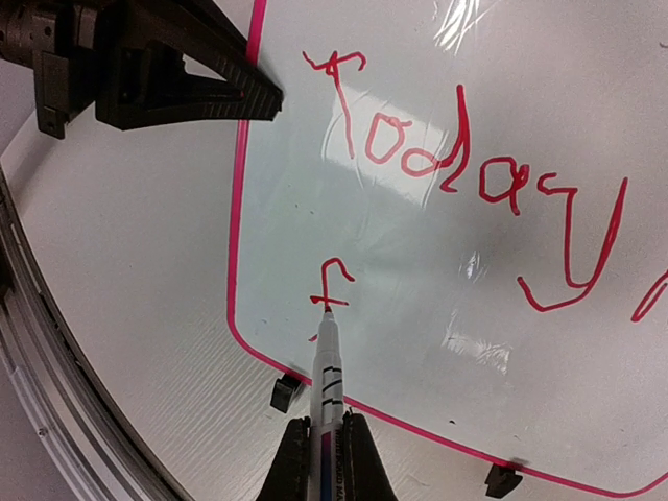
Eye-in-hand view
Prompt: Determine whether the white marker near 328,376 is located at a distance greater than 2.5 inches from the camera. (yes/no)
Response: yes

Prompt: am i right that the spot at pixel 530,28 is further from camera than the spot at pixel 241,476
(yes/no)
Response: no

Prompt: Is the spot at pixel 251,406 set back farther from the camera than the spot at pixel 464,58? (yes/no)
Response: yes

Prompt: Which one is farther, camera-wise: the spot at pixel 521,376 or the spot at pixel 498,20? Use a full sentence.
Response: Of the pair the spot at pixel 521,376 and the spot at pixel 498,20, the one farther out is the spot at pixel 521,376.

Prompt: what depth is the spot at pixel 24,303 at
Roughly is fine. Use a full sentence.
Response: The depth at the spot at pixel 24,303 is 13 inches.

